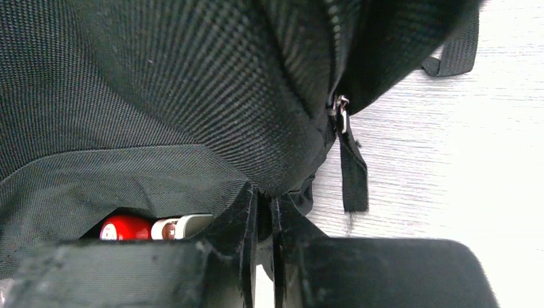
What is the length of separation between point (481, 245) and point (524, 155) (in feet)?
0.263

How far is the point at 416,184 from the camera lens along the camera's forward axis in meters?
0.249

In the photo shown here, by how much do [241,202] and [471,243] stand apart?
0.211 meters

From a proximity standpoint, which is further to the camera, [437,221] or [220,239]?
[437,221]

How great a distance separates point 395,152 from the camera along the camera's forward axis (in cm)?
25.9

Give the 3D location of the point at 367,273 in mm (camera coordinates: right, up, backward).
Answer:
(11, -13, -32)

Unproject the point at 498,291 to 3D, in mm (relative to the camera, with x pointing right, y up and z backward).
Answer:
(170, -104, -218)

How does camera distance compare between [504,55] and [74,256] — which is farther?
[504,55]

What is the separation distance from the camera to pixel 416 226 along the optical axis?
0.243 m

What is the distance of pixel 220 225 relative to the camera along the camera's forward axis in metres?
0.091

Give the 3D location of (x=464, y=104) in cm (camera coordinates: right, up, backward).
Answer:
(16.6, 4.2, -25.1)

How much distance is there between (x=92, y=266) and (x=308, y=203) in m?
0.227

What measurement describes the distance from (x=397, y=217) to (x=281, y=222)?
0.620ft

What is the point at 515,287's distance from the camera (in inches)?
8.48

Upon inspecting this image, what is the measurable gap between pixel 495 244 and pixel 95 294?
0.278 m

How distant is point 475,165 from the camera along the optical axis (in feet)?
0.784

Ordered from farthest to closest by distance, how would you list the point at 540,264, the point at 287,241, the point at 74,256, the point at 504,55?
1. the point at 504,55
2. the point at 540,264
3. the point at 287,241
4. the point at 74,256

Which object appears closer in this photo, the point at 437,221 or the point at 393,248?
the point at 393,248

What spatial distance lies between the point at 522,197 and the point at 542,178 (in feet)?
0.067

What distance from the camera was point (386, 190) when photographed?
0.837ft

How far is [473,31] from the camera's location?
25.4 centimetres

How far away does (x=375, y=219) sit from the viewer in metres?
0.253

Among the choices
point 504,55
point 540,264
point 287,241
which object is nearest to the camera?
point 287,241
